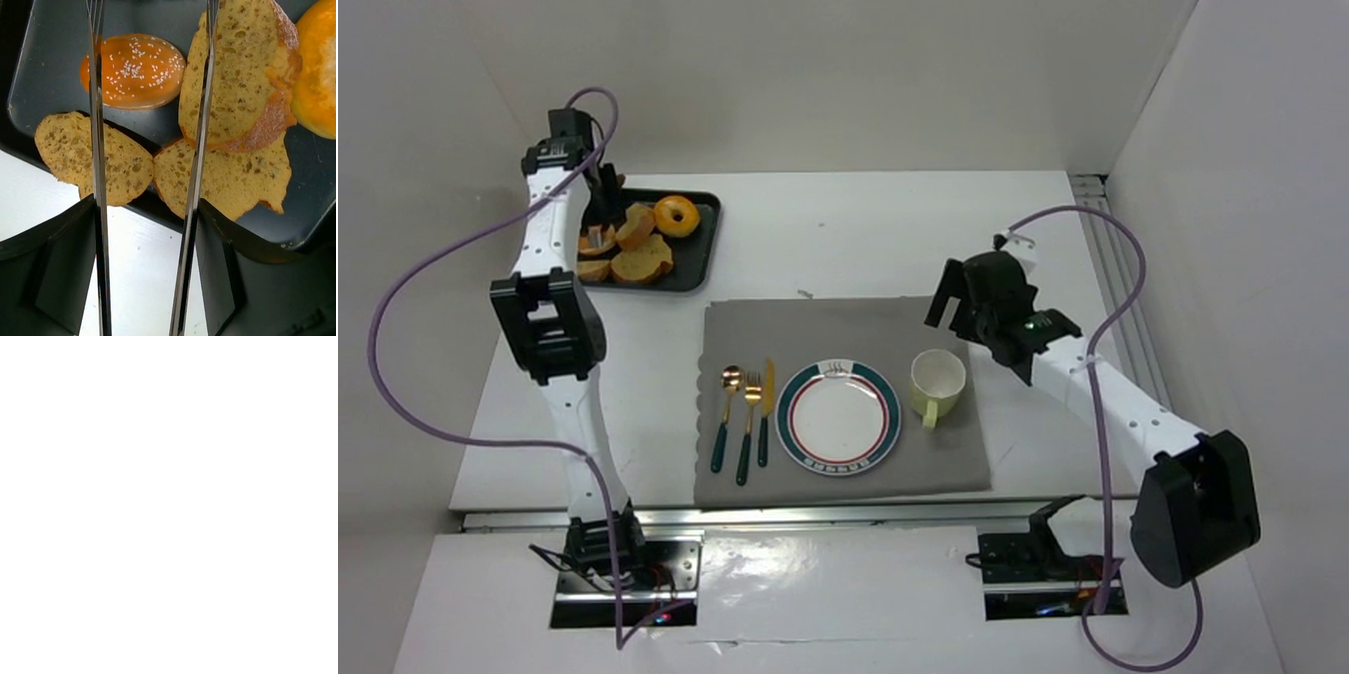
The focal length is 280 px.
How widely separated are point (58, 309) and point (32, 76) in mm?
215

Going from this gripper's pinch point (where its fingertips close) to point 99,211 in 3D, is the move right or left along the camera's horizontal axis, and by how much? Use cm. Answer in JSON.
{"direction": "left", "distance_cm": 2.5}

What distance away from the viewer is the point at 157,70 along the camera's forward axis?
190mm

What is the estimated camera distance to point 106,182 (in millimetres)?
218

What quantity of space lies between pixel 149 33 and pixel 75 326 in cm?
20.8

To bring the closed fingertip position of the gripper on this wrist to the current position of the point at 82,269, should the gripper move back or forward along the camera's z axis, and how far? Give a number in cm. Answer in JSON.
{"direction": "back", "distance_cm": 3.5}

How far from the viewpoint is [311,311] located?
0.042 meters

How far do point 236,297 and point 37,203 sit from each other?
0.849ft

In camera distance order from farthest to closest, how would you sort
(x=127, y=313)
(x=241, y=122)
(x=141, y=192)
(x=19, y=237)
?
(x=127, y=313)
(x=141, y=192)
(x=241, y=122)
(x=19, y=237)

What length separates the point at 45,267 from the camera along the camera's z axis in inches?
3.07

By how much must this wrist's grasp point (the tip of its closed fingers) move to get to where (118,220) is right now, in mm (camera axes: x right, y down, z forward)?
(-39, 35, 127)

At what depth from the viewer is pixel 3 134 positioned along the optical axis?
0.796 feet

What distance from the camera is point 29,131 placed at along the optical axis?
0.832 ft

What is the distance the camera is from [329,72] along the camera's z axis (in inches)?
7.30

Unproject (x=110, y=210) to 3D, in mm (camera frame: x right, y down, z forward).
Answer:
(-58, 42, 274)

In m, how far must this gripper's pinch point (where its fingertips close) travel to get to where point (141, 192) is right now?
0.069

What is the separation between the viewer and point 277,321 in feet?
0.174

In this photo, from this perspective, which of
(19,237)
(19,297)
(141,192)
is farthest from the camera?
(141,192)

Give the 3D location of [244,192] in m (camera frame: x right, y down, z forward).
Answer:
(0.063, 0.020, 0.229)

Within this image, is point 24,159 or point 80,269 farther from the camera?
point 24,159

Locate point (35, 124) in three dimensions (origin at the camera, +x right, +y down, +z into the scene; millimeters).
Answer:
(-124, -41, 252)

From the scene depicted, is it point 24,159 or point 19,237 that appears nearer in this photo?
point 19,237

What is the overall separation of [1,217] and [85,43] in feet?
0.657

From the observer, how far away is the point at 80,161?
0.224 metres

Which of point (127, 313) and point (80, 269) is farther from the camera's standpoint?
point (127, 313)

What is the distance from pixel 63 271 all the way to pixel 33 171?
0.203 meters

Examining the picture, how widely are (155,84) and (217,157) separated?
0.076 m
